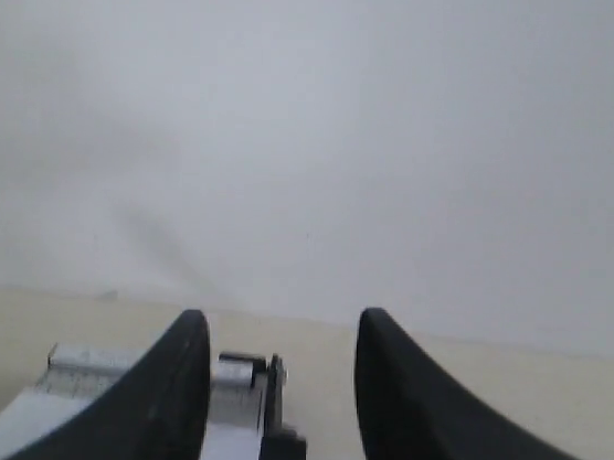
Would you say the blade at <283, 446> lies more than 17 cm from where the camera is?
Yes

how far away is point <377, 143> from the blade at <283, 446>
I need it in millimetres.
348 mm

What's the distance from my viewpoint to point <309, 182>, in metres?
0.546 m

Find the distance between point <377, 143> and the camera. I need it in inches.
20.7 in

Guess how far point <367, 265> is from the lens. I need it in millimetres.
583 mm

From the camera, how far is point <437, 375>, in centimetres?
9.1 cm

